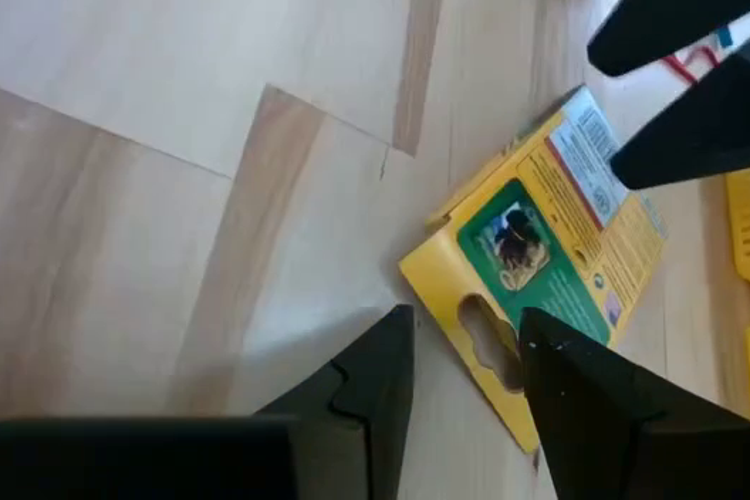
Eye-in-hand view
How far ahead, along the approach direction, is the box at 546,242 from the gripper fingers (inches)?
About 0.9 inches.
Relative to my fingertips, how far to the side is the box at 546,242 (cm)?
2.3 centimeters to the right or so.
